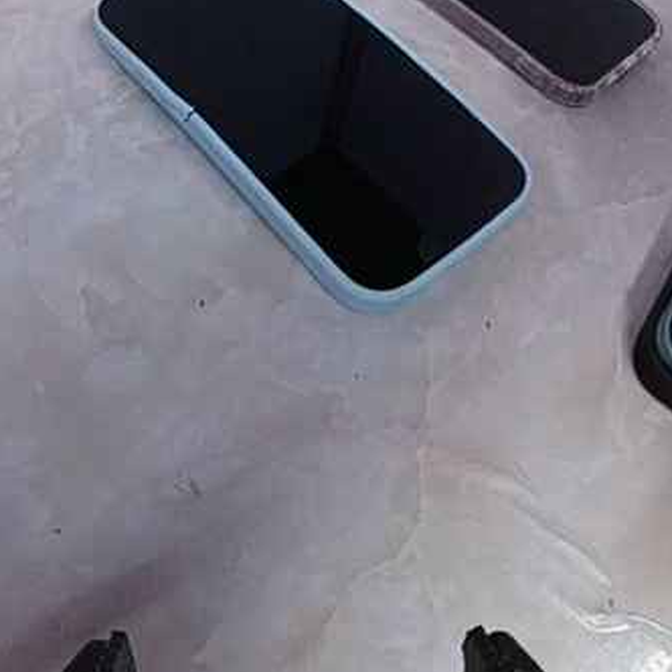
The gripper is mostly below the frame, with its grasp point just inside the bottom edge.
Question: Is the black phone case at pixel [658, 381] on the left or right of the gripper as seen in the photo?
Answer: For the black phone case at pixel [658, 381], it's right.

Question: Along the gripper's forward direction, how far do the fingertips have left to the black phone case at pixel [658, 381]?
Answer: Around 0.097 m forward.

